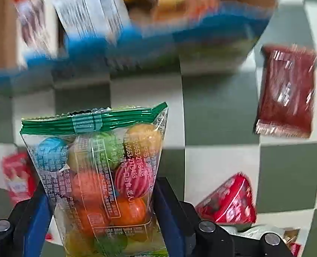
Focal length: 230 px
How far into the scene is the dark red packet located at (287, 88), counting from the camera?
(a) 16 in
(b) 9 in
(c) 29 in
(b)
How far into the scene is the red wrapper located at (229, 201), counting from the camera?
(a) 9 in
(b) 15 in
(a)
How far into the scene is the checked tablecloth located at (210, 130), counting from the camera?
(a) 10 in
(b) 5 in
(a)
